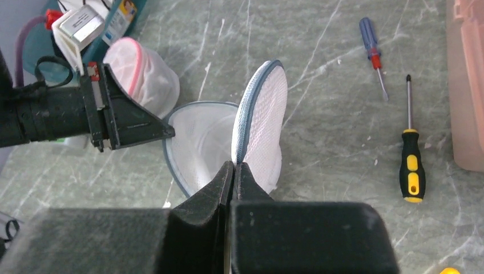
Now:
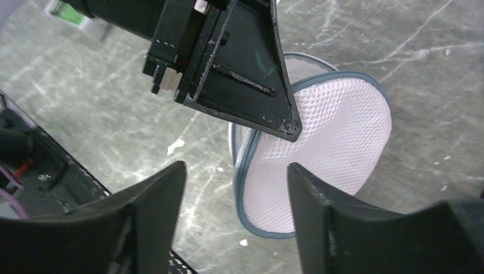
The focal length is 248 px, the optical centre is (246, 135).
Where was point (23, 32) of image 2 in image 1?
[22, 163]
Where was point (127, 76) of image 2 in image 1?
[112, 167]
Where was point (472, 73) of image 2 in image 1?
[361, 70]
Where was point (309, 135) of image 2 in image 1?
moved
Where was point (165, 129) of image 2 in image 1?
[152, 198]
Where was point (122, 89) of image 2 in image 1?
[110, 179]
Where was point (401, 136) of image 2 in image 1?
[330, 135]
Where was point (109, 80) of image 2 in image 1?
[99, 176]
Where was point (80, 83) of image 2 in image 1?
[76, 186]
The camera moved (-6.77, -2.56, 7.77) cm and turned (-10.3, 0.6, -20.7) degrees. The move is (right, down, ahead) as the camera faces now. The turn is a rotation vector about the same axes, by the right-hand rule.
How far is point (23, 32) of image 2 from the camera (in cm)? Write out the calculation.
Match in image 1: (22, 163)
Lens distortion: small
Without the rotation = (22, 163) rotated by (10.3, -0.6, 20.7) degrees = (24, 35)
Shift in y = 35 - 32 = 3 px, too small to triangulate
Depth by eye ~ 51.5 cm
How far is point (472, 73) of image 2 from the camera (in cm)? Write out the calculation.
Match in image 1: (361, 70)
Lens distortion: small
Without the rotation = (361, 70) rotated by (10.3, -0.6, 20.7) degrees = (388, 69)
Shift in x = 388 - 472 = -84 px
Pixels from centre = 388 - 246 = 142 px
Depth = (focal length * move right - pixels from centre * move ahead) / shift = (248 * (-6.77) - 142 * 7.77) / (-84) = (-1678.96 - 1103.34) / (-84) = -2782.3 / (-84) = 33.1 cm
